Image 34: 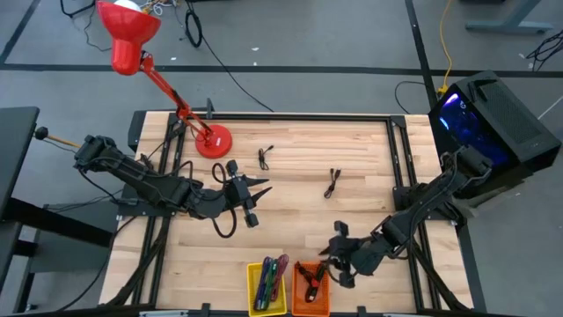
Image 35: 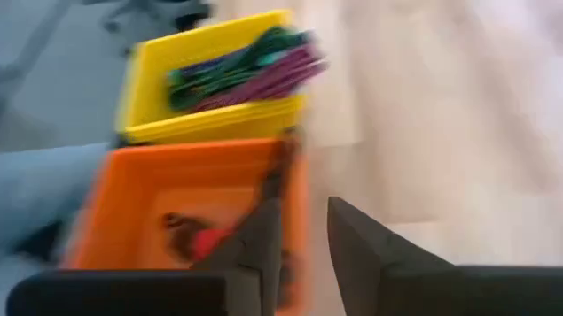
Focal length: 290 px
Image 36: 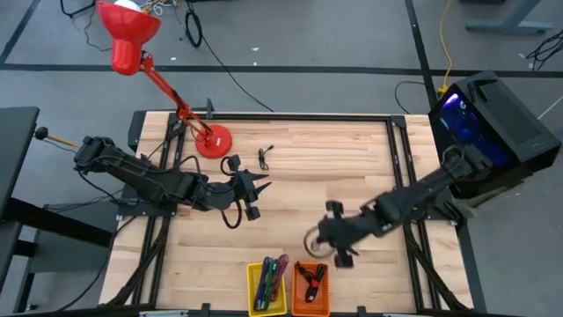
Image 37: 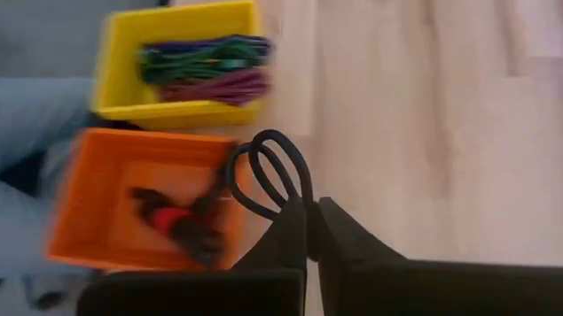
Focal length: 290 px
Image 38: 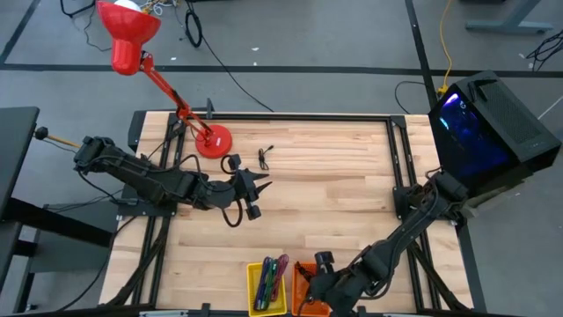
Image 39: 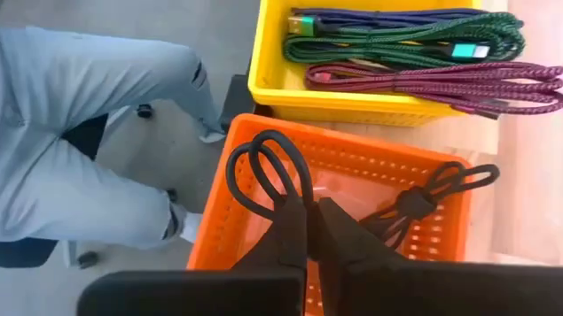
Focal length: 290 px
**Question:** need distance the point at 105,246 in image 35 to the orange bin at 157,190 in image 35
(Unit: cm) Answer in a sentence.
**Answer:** The straight-line distance between the point at 105,246 in image 35 and the orange bin at 157,190 in image 35 is 6.4 centimeters.

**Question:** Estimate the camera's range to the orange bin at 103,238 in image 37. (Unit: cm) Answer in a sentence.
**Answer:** The distance from the camera to the orange bin at 103,238 in image 37 is 27.1 centimeters.

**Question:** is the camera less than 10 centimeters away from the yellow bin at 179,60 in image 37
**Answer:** Nope

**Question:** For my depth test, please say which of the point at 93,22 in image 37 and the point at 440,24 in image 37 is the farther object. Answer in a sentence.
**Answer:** When the point at 93,22 in image 37 and the point at 440,24 in image 37 are compared by camera distance, the farther is the point at 93,22 in image 37.

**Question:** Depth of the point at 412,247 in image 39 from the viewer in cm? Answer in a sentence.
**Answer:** Relative to the camera, the point at 412,247 in image 39 sits at a depth of 19.6 centimeters.

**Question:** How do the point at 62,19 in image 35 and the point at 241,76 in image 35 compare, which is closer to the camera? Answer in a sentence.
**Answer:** Comparing how far the point at 62,19 in image 35 and the point at 241,76 in image 35 are from the camera, the nearer is the point at 241,76 in image 35.

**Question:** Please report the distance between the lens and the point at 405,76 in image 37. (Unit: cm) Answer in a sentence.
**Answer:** The depth at the point at 405,76 in image 37 is 32.0 centimeters.

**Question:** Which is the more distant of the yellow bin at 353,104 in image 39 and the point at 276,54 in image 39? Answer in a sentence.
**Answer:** Of the yellow bin at 353,104 in image 39 and the point at 276,54 in image 39, the more remote from the camera is the point at 276,54 in image 39.

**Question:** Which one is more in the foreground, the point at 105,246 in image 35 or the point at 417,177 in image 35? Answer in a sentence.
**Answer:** Comparing how far the point at 105,246 in image 35 and the point at 417,177 in image 35 are from the camera, the nearer is the point at 105,246 in image 35.

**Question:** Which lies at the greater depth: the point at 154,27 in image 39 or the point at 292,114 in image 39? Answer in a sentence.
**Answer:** Between the point at 292,114 in image 39 and the point at 154,27 in image 39, the one that lies farther from the camera is the point at 154,27 in image 39.

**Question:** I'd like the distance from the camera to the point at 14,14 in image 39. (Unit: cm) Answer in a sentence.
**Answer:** The photo places the point at 14,14 in image 39 at a depth of 148.0 centimeters.

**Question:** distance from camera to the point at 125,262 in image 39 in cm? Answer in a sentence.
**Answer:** The z-distance from the camera to the point at 125,262 in image 39 is 99.3 centimeters.

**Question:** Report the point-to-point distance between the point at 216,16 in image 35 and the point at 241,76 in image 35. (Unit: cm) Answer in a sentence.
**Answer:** A straight line from the point at 216,16 in image 35 to the point at 241,76 in image 35 would be 23.2 centimeters long.

